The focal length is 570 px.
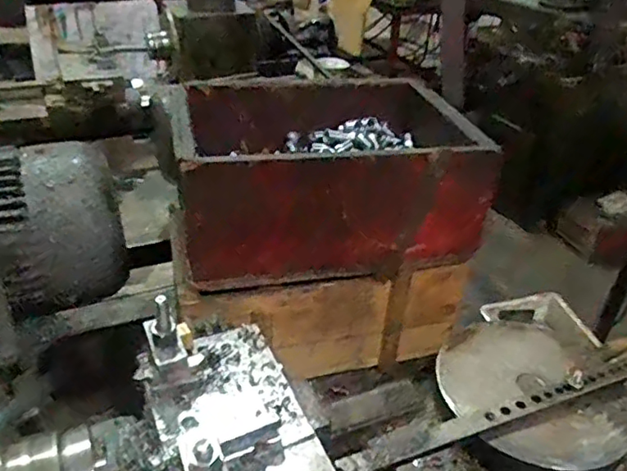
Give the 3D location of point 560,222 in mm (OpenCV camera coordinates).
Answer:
(1084, -56, 2518)

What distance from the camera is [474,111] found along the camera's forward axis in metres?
2.754

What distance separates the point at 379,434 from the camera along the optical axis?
0.578 m

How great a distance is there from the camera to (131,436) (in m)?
0.499

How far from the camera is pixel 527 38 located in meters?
2.234

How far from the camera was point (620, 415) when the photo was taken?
0.558 metres

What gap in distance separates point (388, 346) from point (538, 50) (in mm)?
1884

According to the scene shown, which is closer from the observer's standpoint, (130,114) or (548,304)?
(548,304)

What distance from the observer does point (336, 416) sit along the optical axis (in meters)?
0.567

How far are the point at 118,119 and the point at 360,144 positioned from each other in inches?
26.10

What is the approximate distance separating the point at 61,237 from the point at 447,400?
0.436m

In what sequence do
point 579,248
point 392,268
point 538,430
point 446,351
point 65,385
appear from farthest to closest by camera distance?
point 579,248, point 65,385, point 392,268, point 446,351, point 538,430

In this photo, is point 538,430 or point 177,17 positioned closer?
point 538,430

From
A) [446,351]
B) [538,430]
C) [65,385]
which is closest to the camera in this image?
[538,430]

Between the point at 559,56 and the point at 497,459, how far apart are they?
210.0 cm

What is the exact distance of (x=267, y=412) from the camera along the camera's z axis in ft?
1.517

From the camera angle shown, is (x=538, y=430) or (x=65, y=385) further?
(x=65, y=385)

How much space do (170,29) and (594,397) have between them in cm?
107.7

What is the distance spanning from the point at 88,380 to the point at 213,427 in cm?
64.6

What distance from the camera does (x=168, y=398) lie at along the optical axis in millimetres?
473

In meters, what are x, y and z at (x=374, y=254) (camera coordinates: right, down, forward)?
(0.071, 0.022, 0.666)

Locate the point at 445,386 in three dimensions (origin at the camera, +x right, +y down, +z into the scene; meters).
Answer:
(0.131, 0.149, 0.567)

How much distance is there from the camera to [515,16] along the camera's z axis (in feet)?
7.383
